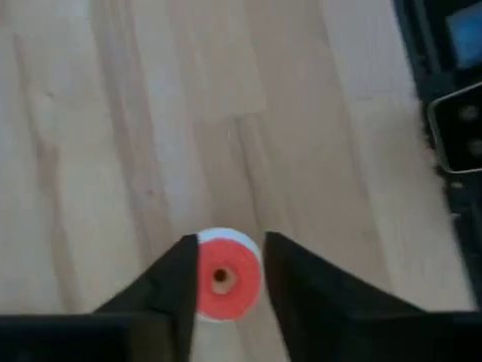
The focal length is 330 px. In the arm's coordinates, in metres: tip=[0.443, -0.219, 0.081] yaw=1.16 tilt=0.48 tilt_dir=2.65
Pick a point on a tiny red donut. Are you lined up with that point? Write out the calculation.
Tiny red donut: pixel (226, 254)
Spot straight below the gripper: (213, 235)
Offset right in the image ≈ 0.007 m
Offset up in the image ≈ -0.010 m
Image right, in the arm's axes = (cos(yaw), sin(yaw)) = (cos(1.16), sin(1.16)) = (0.399, 0.917)
Image up, in the arm's axes = (-sin(yaw), cos(yaw)) = (-0.917, 0.399)
Move = offset right · image right + offset up · image up = 0.007 · (0.399, 0.917) + (-0.010) · (-0.917, 0.399) = (0.012, 0.002) m
New position = tip + move = (0.443, -0.219) + (0.012, 0.002) = (0.455, -0.217) m
Distance to move = √(0.012² + 0.002²) = 0.012 m
Lined up (within 0.02 m)? 0.012 < 0.02, so yes
